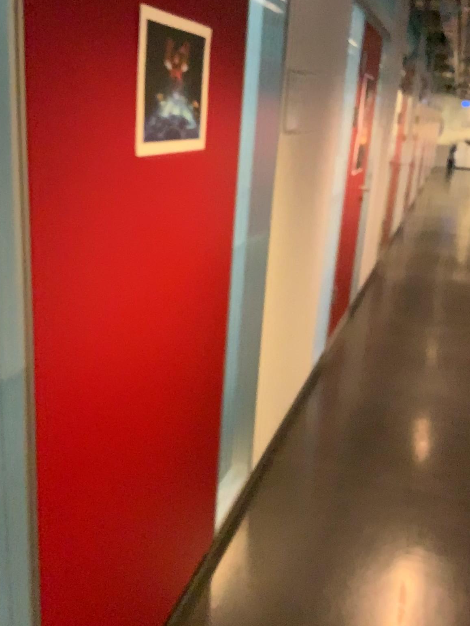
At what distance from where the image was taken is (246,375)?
2758mm

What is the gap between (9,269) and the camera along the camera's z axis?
3.43 feet

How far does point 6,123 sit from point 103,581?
1062 millimetres

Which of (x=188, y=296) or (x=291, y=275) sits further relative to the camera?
(x=291, y=275)

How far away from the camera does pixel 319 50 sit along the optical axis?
3074mm

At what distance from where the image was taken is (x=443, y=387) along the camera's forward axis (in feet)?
13.4

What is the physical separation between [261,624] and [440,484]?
1.22m

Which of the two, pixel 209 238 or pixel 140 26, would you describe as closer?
pixel 140 26

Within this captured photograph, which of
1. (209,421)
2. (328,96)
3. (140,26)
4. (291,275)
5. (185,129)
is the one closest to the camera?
(140,26)

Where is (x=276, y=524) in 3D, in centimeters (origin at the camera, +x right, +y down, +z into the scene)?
(17, 84, 262)

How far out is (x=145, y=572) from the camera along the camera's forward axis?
179 cm

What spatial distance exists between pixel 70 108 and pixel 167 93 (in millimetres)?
428

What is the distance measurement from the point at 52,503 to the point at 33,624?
9.7 inches

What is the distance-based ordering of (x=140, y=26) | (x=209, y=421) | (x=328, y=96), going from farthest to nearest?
(x=328, y=96) > (x=209, y=421) > (x=140, y=26)

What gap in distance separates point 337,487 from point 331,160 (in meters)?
1.68

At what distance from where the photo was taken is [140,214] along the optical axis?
1.41 meters

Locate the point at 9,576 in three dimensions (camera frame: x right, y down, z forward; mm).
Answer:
(-409, 477, 1194)

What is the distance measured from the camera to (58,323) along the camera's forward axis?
1.16m

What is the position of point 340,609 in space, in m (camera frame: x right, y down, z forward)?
(0.35, 0.98, 2.18)

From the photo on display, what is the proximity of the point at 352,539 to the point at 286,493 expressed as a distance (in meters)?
0.39

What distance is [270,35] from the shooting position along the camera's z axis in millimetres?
2204

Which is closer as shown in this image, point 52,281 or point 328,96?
point 52,281

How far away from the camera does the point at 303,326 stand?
3.39m
